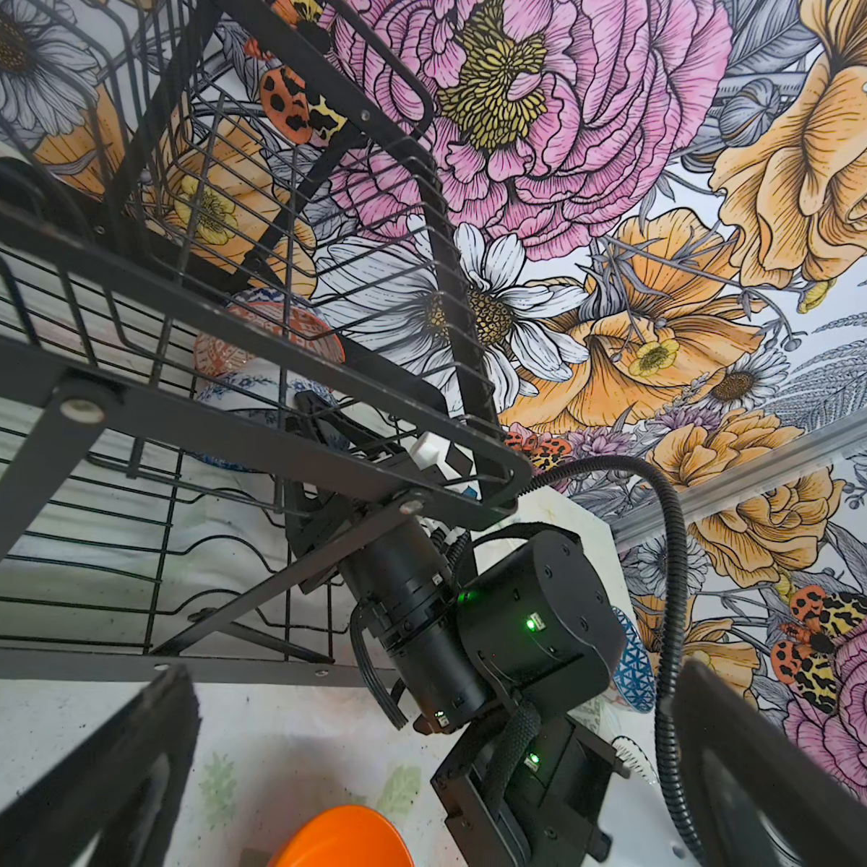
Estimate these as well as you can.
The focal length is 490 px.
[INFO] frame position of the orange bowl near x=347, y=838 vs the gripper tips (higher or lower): lower
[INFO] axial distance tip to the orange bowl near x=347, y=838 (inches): 3.6
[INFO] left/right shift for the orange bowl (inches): left 2.2
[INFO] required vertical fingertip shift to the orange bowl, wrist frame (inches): down 9.9
